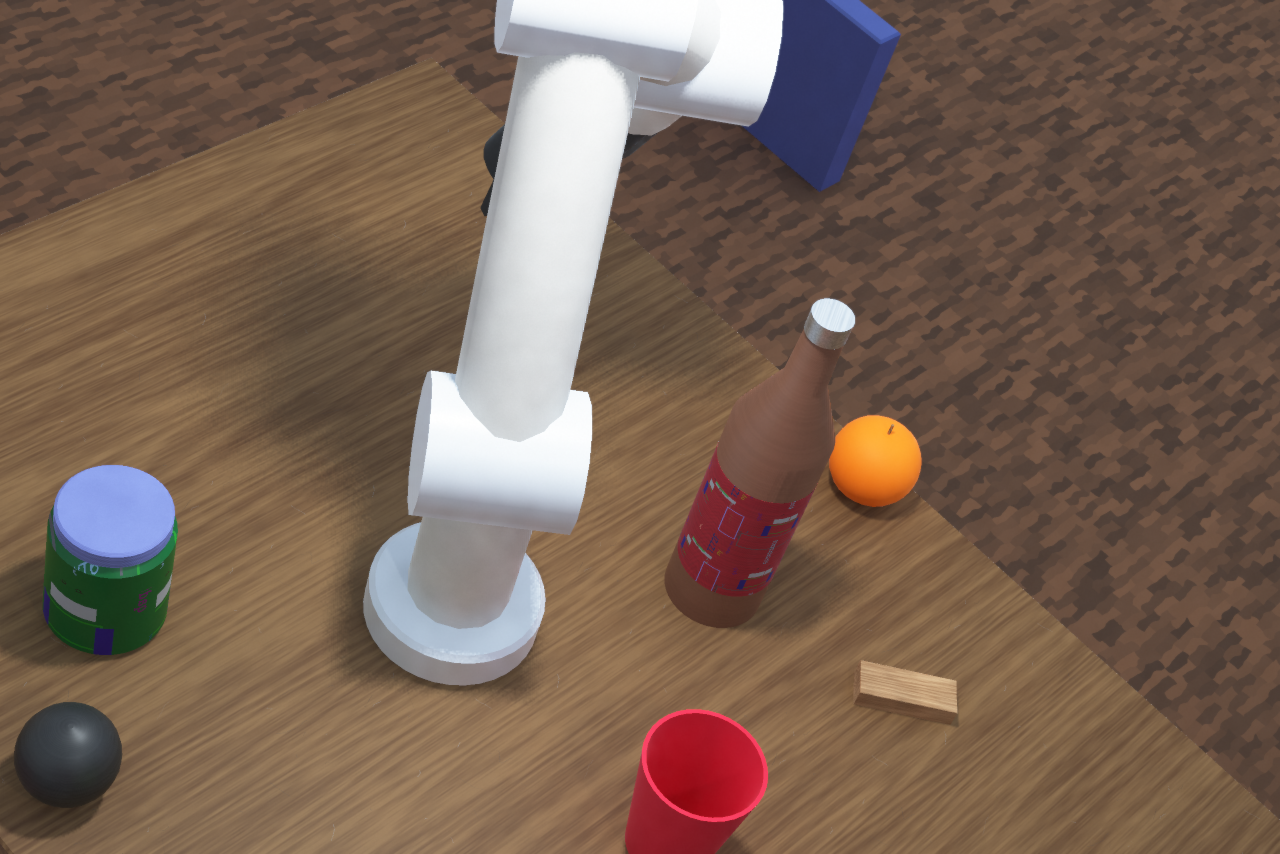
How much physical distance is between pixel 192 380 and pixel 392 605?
0.884ft

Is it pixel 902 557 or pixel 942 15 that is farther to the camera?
pixel 942 15

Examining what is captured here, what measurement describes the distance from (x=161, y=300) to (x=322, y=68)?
1.726 metres

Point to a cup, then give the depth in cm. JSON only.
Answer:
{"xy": [695, 781], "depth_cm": 146.2}

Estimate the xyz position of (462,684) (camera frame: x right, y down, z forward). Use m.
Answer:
(-0.125, 0.181, 1.505)

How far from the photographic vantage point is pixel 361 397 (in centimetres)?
166.4

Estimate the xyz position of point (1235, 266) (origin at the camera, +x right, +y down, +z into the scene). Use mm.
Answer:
(992, -267, 3568)

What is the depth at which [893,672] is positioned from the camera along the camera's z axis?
62.64 inches

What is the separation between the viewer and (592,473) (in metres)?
1.670

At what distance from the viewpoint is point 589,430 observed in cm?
138.4

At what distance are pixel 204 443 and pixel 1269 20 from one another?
303.1cm

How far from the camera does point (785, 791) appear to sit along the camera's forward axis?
1518 mm

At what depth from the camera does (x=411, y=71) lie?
1933 mm

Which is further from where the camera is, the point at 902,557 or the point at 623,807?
the point at 902,557

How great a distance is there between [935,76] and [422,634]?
2.443 metres

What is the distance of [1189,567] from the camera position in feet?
10.112

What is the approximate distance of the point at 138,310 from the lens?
1667mm

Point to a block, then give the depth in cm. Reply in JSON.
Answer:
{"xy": [905, 692], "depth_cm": 158.1}
